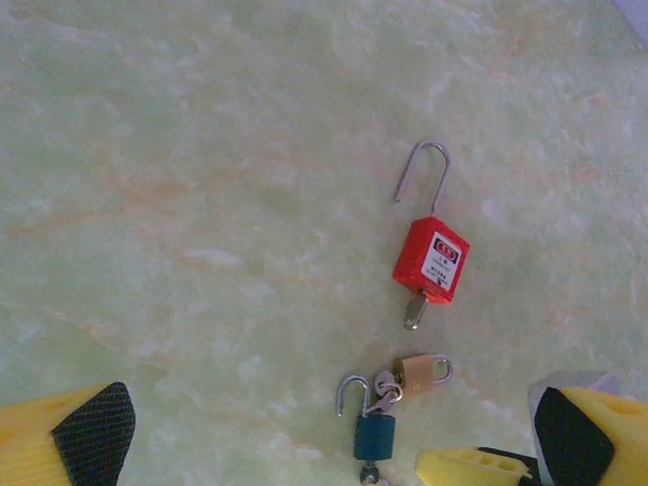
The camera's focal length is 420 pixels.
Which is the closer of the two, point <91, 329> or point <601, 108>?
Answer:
point <91, 329>
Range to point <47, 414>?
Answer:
about 7.5 cm
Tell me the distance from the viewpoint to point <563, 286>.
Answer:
about 37.3 cm
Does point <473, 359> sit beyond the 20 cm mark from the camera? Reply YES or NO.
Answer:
YES
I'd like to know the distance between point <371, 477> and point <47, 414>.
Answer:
about 22.8 cm
